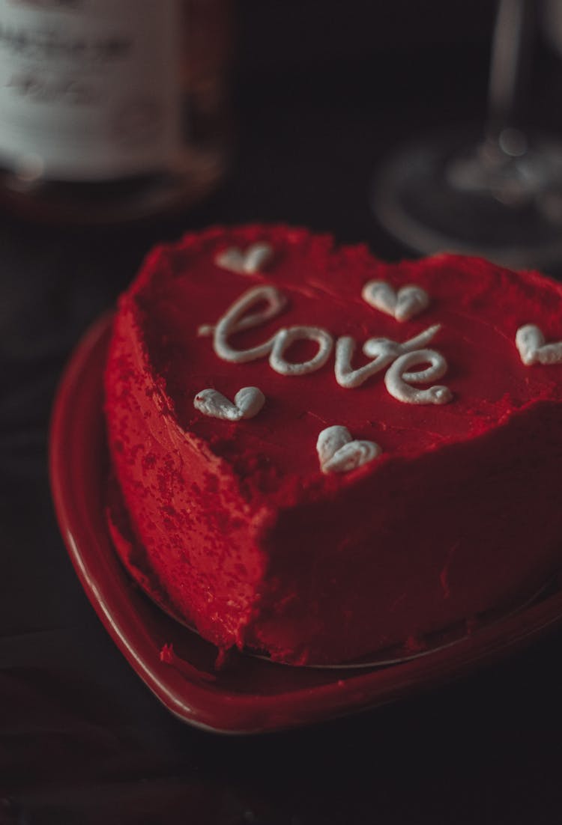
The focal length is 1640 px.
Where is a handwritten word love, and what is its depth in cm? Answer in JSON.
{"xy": [324, 340], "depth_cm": 38.5}
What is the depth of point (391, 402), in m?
0.368
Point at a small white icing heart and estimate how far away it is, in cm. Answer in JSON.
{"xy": [226, 406], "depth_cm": 36.4}
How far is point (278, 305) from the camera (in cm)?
39.8
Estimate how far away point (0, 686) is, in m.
0.382
